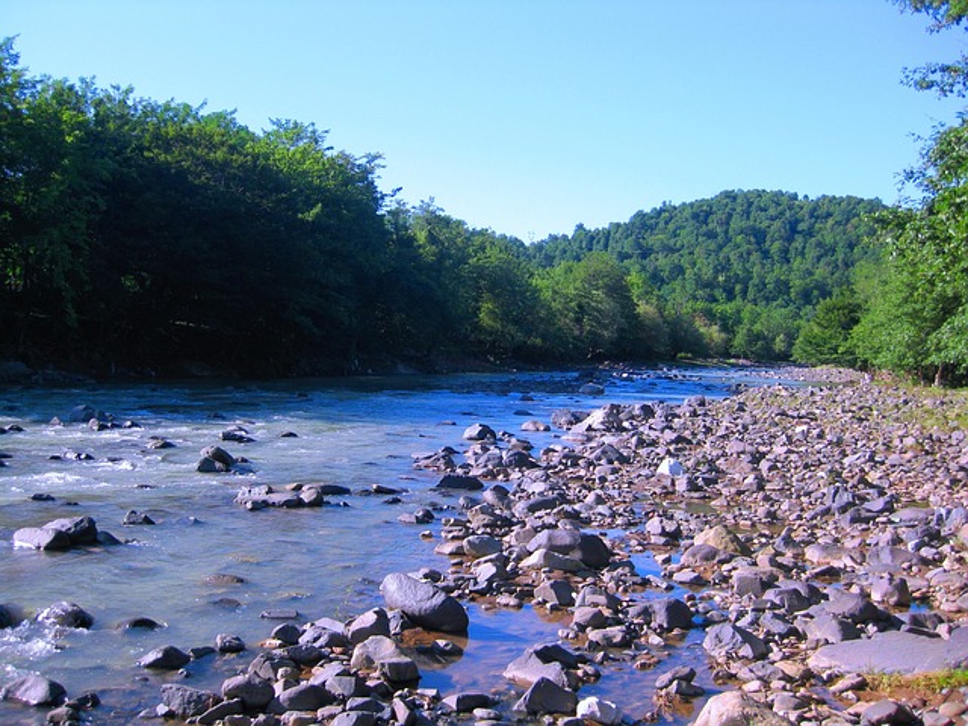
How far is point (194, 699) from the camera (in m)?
5.281
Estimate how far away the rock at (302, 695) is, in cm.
535.5
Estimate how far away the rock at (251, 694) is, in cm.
540.2
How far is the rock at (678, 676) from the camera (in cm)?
582.8
